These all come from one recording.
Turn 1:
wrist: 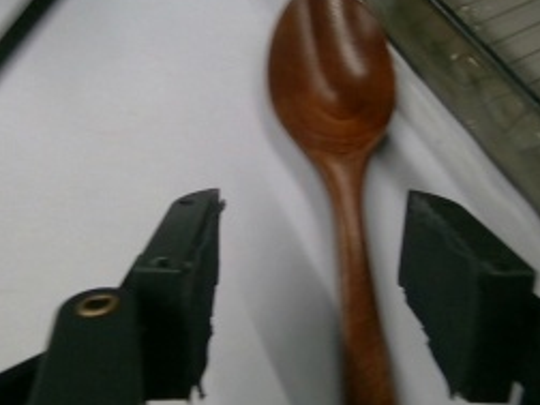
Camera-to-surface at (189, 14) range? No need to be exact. 188 mm
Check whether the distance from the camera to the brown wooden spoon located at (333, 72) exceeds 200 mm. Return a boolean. false
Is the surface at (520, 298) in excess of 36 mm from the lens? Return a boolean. true
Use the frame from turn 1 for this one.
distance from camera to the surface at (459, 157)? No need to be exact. 149 mm
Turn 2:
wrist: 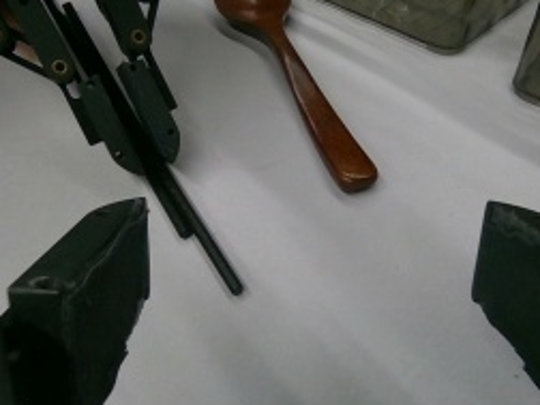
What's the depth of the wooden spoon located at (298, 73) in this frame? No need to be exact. 210 mm
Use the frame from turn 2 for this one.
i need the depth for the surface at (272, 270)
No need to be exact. 157 mm
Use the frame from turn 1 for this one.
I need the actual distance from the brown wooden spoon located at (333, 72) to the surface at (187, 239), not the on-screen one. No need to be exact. 88 mm
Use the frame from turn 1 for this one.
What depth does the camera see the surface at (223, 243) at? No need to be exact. 142 mm
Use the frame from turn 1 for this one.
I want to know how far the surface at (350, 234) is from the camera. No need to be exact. 129 mm
